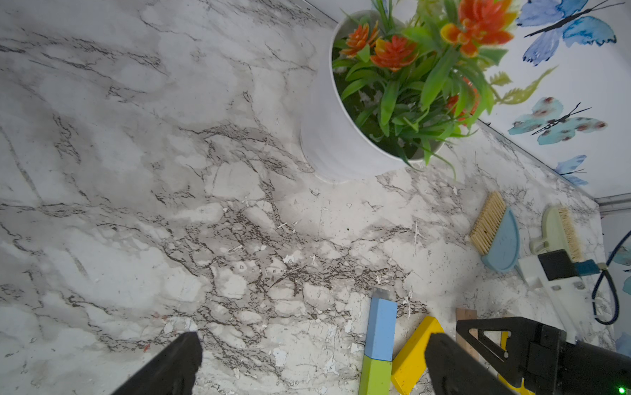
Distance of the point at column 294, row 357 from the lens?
Close to 240 mm.

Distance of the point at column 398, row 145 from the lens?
Close to 185 mm.

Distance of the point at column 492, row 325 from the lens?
Close to 274 mm.

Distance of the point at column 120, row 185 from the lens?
Close to 208 mm.

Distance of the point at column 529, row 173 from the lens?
Close to 505 mm.

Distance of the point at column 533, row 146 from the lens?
Close to 525 mm.

